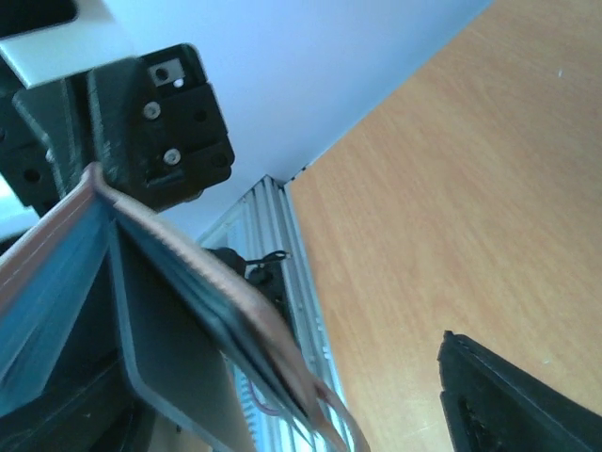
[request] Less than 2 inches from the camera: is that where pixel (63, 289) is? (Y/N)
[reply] N
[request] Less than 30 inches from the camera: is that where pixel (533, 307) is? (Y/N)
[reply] Y
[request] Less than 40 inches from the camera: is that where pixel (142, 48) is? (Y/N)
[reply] Y
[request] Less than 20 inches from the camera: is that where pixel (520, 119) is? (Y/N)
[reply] Y
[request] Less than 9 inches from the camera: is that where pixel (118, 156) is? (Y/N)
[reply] Y
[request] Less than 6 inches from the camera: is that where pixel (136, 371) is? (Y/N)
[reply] Y
